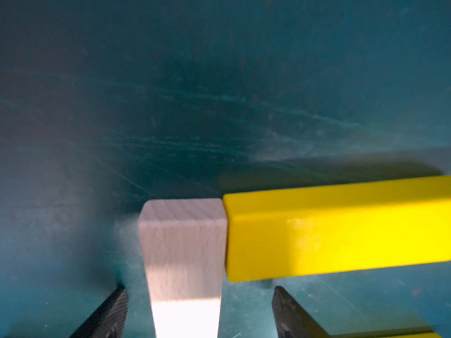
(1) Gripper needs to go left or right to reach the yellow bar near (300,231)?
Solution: right
